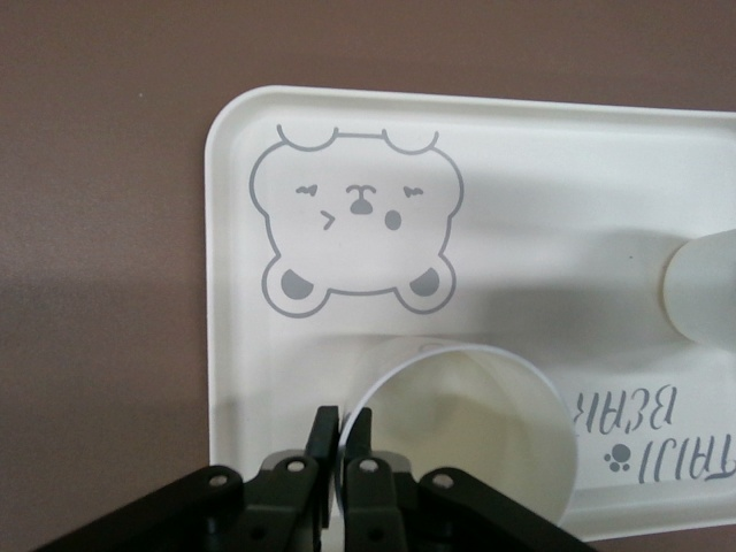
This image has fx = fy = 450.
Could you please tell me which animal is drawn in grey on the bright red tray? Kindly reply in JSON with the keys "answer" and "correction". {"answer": "a bear", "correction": "The tray is white, not bright red."}
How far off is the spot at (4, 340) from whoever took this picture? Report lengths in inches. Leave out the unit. 7.3
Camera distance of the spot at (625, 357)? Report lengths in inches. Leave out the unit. 9.3
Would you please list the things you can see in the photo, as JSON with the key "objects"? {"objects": ["tray", "cup", "cup-like object at the right edge", "gripper", "brown surface"]}
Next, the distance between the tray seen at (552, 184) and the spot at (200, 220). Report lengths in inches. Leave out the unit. 6.8
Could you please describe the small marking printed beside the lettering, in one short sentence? It is a small grey paw print.
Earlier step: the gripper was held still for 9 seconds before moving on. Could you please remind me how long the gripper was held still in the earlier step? 9 seconds
